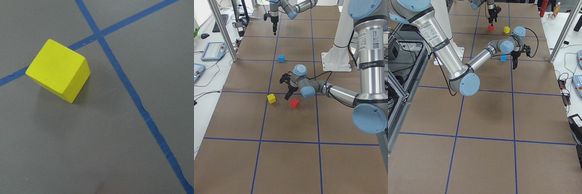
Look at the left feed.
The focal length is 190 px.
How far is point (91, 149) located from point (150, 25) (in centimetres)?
19.0

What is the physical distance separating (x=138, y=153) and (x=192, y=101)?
9.8cm

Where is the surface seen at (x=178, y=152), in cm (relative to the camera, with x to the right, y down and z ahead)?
(10.1, 6.8, 22.8)

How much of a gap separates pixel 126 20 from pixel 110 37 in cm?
3.5

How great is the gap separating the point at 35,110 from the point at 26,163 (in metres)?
0.068

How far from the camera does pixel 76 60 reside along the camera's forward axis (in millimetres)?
208

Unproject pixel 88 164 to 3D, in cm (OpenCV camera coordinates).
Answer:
(-1.1, 8.4, 23.2)

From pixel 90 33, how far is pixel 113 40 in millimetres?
36

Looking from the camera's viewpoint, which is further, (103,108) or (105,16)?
(105,16)

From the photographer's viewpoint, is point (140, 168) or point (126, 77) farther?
point (126, 77)

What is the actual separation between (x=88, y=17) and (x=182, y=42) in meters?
0.138

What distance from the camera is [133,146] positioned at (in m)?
0.233

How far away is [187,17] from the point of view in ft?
0.874

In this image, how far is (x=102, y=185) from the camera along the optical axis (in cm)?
22.6

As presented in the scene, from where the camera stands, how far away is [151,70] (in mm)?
253

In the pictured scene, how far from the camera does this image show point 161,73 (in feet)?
0.823

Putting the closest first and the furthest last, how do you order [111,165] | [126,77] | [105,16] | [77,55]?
1. [77,55]
2. [111,165]
3. [126,77]
4. [105,16]

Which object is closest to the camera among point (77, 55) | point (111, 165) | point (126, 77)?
point (77, 55)

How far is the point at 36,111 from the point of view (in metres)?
0.251

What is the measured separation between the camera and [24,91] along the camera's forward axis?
0.258 m

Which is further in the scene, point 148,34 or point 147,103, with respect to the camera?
point 148,34

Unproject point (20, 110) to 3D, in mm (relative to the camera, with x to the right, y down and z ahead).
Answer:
(-101, 18, 253)

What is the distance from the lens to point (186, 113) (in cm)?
23.7
